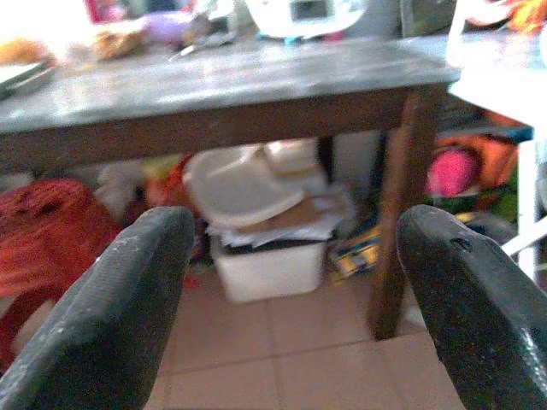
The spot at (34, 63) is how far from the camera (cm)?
72.3cm.

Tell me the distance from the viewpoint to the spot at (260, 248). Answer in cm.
95.0cm.

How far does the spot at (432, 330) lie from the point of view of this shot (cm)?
8.1cm.

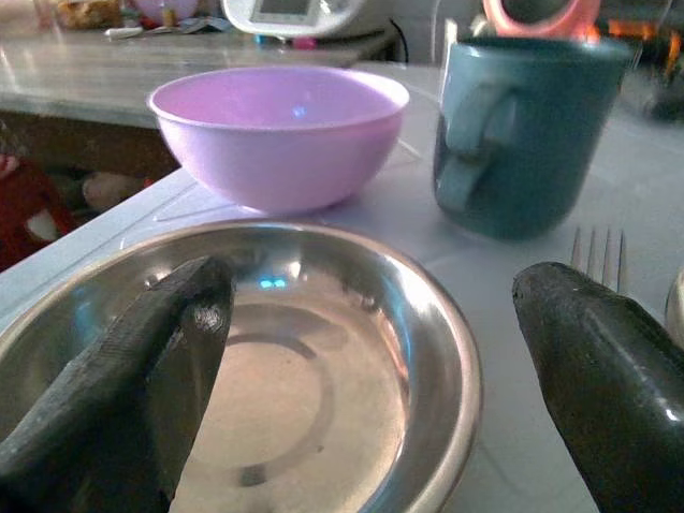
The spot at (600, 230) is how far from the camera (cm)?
24.0cm.

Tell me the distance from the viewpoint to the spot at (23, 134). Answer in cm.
54.1cm.

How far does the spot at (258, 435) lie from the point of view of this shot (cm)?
13.8cm.

